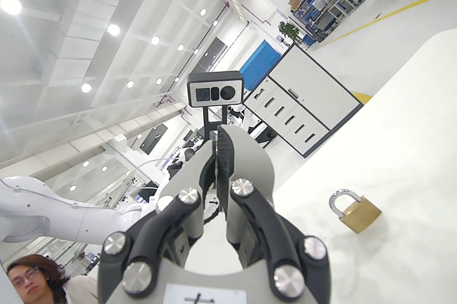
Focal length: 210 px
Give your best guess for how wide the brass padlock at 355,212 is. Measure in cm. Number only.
4.5
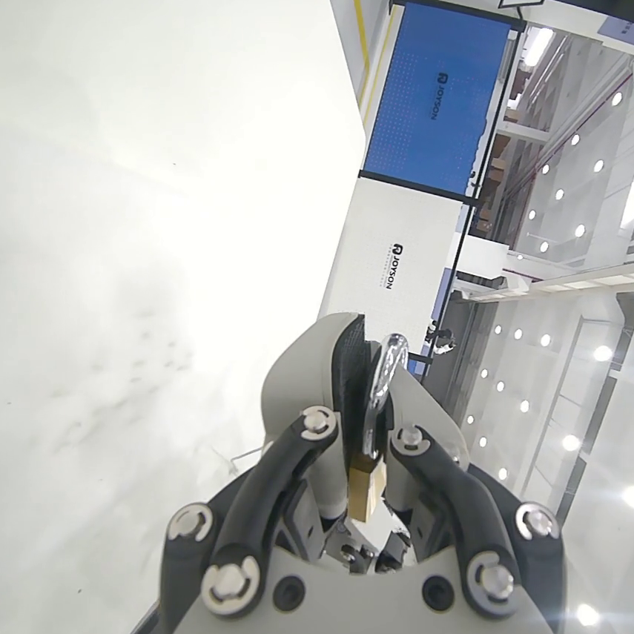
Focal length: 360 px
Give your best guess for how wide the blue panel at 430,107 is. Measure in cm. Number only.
90.4
